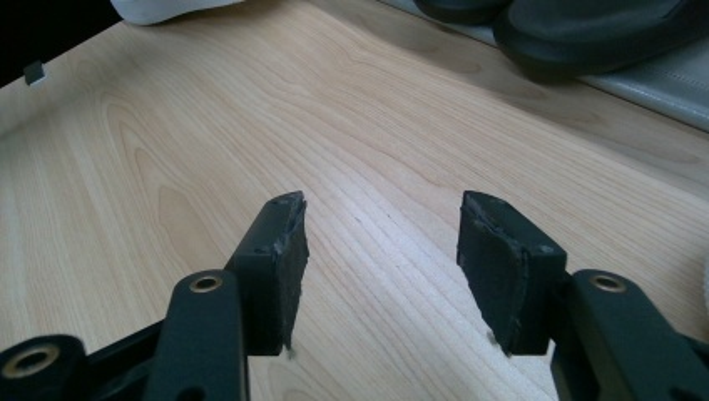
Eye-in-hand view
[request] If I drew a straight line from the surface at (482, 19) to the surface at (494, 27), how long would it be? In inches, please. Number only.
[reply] 1.1
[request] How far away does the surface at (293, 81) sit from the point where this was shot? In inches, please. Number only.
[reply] 11.8
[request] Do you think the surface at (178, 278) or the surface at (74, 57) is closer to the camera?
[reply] surface at (178, 278)
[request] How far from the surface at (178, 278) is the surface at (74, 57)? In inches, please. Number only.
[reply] 14.6
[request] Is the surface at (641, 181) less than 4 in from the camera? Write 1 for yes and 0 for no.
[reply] 0
